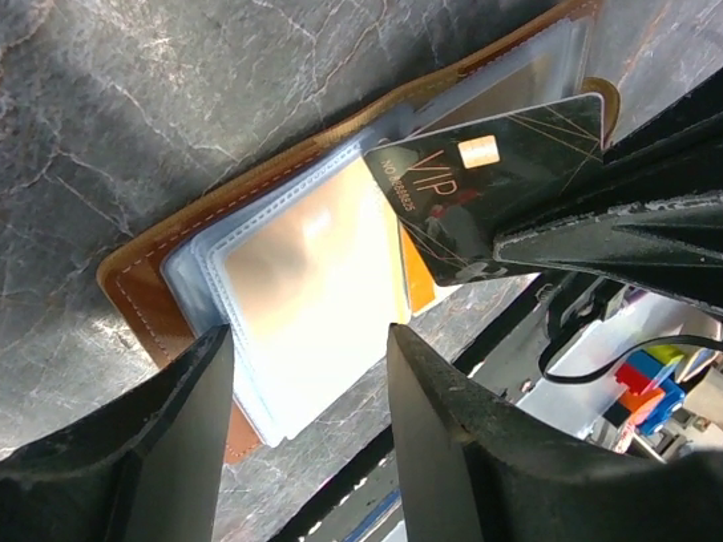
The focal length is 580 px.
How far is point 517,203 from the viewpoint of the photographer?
6.37 inches

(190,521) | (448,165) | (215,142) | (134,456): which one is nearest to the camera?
(134,456)

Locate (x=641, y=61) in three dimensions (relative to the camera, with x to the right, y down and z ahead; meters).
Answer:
(0.110, -0.083, 0.235)

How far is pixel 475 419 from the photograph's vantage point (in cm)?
8.8

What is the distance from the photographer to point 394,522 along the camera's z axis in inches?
15.52

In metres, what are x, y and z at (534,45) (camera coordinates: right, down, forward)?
(0.046, -0.061, 0.158)

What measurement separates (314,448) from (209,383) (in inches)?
5.73

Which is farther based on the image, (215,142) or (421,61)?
(421,61)

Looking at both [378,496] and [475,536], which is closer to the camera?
[475,536]

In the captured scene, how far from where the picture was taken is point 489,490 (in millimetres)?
64

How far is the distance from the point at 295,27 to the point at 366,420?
191 mm

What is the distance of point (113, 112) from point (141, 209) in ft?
0.073

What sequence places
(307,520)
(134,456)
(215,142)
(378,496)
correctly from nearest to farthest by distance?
(134,456) → (215,142) → (307,520) → (378,496)

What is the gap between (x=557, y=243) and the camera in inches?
6.61

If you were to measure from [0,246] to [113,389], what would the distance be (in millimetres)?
55

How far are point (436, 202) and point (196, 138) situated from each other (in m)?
0.072

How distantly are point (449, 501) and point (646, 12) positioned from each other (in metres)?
0.204

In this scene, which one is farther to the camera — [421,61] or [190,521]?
[421,61]

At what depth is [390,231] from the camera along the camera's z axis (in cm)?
16.8

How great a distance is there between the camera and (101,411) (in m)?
0.086

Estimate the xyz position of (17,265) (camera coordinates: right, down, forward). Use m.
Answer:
(-0.065, -0.001, 0.104)

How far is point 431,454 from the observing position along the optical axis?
0.307 ft

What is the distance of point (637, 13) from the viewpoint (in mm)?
209
